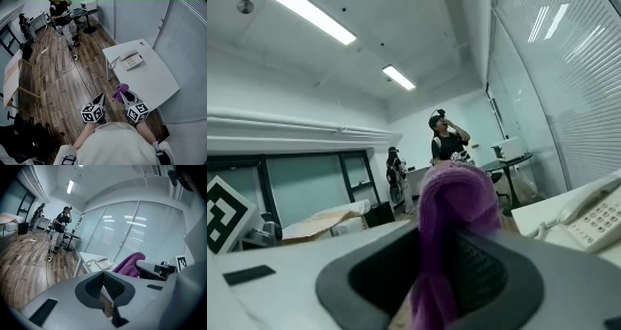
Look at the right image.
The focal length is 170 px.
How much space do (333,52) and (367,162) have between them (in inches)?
108.16

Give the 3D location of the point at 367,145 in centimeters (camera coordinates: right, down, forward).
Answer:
(-112.4, -45.8, 407.4)

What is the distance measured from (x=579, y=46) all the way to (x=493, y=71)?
7.581 ft

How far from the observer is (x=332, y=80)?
3312 millimetres

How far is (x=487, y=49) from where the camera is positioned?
2102 millimetres

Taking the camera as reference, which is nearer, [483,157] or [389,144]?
[483,157]

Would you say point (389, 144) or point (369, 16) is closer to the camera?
point (369, 16)

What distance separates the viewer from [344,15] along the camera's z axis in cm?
191.2

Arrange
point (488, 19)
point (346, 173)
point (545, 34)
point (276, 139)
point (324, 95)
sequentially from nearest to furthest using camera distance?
point (545, 34), point (488, 19), point (276, 139), point (324, 95), point (346, 173)

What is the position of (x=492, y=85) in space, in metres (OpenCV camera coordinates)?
(1.606, -1.620, 3.041)

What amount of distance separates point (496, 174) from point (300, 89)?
12.350 feet

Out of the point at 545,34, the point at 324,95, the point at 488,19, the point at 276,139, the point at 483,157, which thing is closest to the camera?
the point at 545,34

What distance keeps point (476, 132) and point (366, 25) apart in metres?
3.546

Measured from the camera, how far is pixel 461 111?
172.81 inches

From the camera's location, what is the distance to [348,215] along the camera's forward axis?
2074 millimetres

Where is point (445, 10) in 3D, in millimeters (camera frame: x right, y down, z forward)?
(487, -2594, 2147)

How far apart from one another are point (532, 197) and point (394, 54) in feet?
12.433

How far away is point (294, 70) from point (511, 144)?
147.79 inches

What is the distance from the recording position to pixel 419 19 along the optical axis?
238.2 cm

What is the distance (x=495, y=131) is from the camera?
411.7cm

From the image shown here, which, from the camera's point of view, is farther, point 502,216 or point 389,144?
point 389,144

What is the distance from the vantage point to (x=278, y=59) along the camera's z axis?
218.5 cm

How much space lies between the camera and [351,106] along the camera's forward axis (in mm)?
3808
